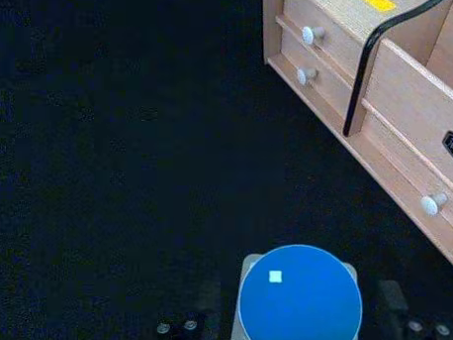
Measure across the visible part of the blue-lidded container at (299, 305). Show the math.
Real size ≈ 5.4 cm
Opposite edges: (235, 313), (362, 313)
Apparent size = 362 − 235 = 127 px
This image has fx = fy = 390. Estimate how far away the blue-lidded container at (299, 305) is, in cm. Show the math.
Depth = focal length × real size ÷ apparent size = 390 × 5.4 ÷ 127 = 16.6 cm
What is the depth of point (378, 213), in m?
0.259
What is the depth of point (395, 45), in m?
0.221
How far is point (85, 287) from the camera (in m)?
0.222
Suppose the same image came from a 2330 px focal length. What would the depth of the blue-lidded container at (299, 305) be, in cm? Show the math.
Depth = focal length × real size ÷ apparent size = 2330 × 5.4 ÷ 127 = 99.1 cm
